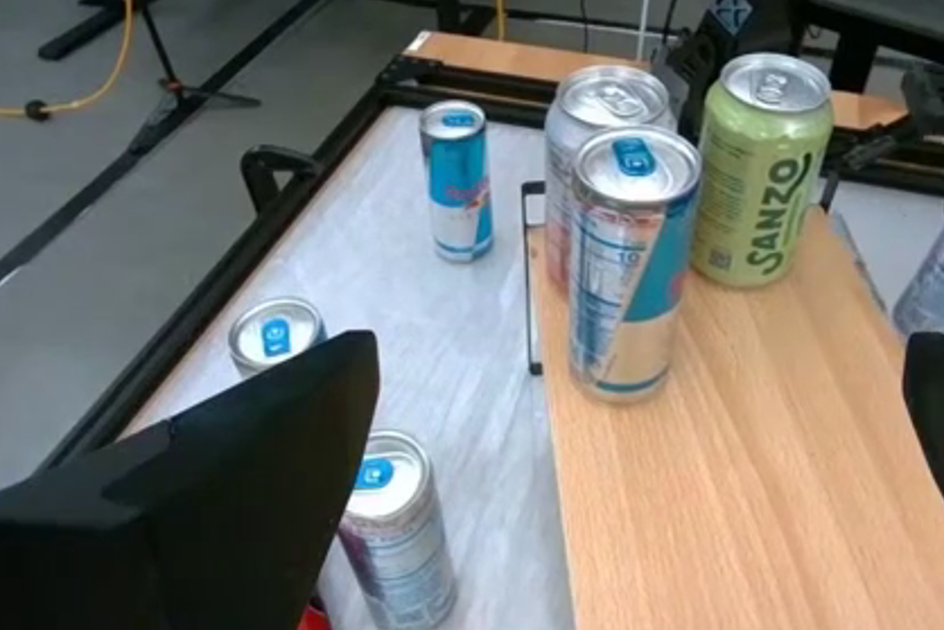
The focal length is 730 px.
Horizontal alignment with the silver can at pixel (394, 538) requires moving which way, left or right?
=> Left.
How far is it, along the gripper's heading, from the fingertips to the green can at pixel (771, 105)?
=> 259 mm.
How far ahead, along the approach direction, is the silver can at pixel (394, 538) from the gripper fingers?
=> 181 mm.
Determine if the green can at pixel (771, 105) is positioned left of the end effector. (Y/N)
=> N.
